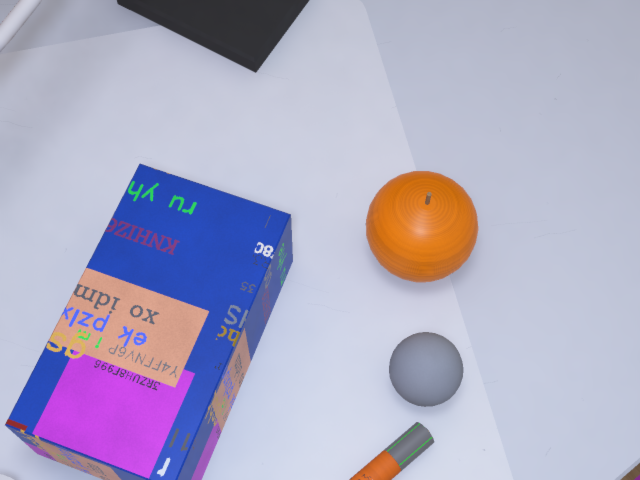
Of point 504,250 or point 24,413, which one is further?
point 504,250

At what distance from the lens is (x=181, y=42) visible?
25.11 inches

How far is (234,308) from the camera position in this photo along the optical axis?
492 millimetres

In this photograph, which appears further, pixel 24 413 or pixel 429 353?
pixel 429 353

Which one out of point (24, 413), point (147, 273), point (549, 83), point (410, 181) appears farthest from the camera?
point (549, 83)

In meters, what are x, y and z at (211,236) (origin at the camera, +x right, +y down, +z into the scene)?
(-0.057, -0.002, 0.509)

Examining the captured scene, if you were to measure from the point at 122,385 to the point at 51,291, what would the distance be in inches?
4.48

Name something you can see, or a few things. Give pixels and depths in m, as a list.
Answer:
- battery (397, 455): 0.510 m

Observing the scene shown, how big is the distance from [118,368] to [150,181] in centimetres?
10.5

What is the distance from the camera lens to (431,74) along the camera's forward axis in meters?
0.630

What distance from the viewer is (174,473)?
17.97 inches

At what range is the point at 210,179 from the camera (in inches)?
23.41

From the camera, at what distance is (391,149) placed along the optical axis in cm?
60.5

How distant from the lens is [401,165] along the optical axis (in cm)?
60.0

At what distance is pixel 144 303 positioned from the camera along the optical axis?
1.616 feet

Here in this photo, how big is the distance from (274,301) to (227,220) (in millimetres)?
66

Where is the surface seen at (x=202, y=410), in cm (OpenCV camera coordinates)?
(-5.7, 8.2, 46.9)

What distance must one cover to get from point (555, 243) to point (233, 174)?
19.8 cm
